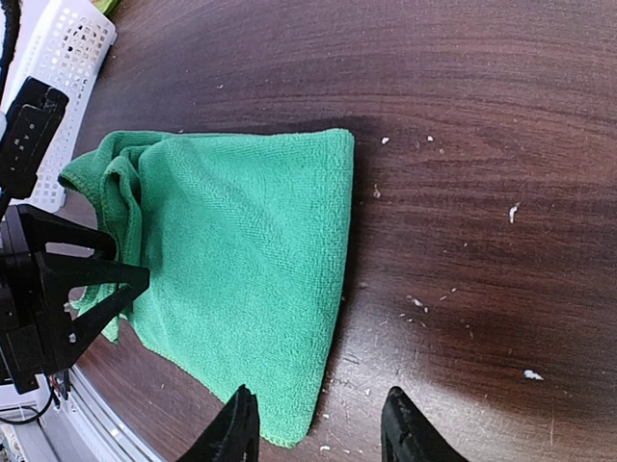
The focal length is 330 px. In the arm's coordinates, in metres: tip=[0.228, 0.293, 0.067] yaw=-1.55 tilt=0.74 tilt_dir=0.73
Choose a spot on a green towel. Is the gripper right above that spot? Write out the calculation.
Green towel: at (234, 218)
Going straight down, the gripper lands at: (382, 360)
Error right in the image ≈ -0.070 m
Error up in the image ≈ 0.069 m
Image right, in the arm's axes = (cos(yaw), sin(yaw)) = (cos(-1.55), sin(-1.55)) = (0.021, -1.000)
Image up, in the arm's axes = (-sin(yaw), cos(yaw)) = (1.000, 0.021)
Move = error right × image right + error up × image up = -0.070 × (0.021, -1.000) + 0.069 × (1.000, 0.021) = (0.068, 0.071) m
New position = tip + move = (0.228, 0.293) + (0.068, 0.071) = (0.296, 0.364) m
Distance to move = √(0.068² + 0.071²) = 0.098 m
Lined up (within 0.02 m)? 0.098 ≥ 0.02, so no
